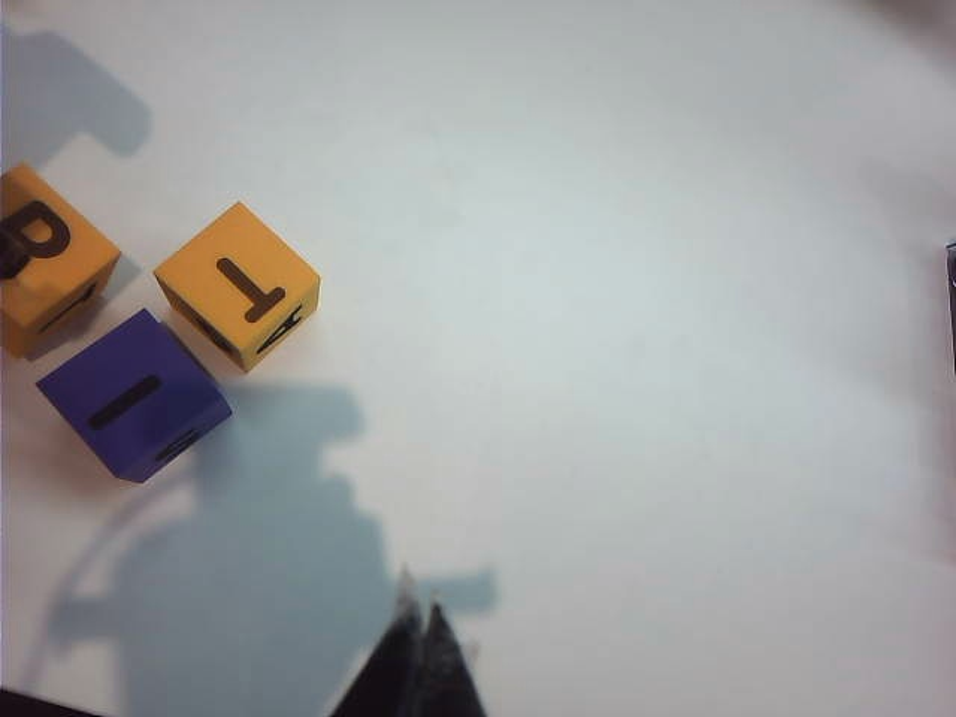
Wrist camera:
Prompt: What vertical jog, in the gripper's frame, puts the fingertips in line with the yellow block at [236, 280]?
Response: 4.8 cm down.

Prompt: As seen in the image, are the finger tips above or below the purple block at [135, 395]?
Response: Below.

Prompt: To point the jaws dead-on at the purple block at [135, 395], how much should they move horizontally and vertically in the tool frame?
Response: 13.9 cm left and 7.9 cm down.

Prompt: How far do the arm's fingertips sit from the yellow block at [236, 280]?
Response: 24.1 cm.

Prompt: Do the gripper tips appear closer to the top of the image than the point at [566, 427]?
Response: No.

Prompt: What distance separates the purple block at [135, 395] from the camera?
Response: 28.1 cm.

